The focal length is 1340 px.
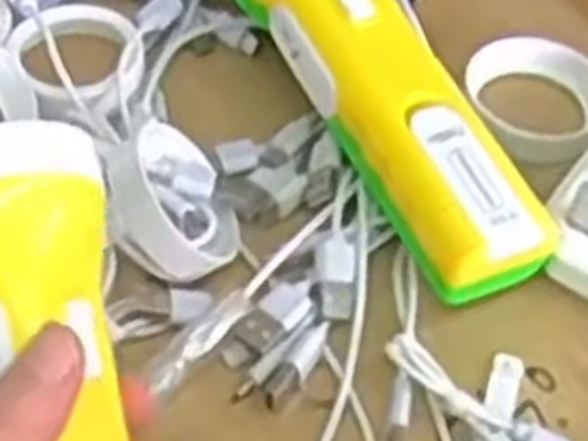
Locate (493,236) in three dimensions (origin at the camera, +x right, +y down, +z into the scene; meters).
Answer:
(0.062, 0.005, 0.426)

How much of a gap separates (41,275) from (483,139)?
0.179 metres

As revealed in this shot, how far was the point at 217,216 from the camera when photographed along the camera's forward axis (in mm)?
457

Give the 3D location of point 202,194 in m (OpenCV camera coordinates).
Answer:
(-0.031, -0.009, 0.458)

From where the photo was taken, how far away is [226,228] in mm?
456

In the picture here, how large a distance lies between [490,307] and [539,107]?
0.108 m

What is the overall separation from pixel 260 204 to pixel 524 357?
103mm

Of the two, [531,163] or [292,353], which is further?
[531,163]

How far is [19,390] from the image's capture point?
0.303 metres

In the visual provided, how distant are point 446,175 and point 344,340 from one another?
6.3 cm

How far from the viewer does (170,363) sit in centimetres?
42.1

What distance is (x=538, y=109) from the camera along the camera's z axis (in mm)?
528

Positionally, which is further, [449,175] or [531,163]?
[531,163]

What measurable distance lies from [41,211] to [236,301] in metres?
0.115

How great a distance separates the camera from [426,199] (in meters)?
0.436

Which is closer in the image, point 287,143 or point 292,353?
point 292,353

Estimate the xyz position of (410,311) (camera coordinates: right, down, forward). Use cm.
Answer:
(3.9, 3.0, 45.2)

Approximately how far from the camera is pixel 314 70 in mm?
473

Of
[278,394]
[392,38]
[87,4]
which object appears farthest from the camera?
[87,4]

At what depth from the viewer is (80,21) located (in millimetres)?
506

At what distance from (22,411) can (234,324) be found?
0.134m

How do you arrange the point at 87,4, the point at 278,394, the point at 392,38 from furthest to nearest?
the point at 87,4 > the point at 392,38 > the point at 278,394

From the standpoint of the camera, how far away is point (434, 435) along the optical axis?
423 mm
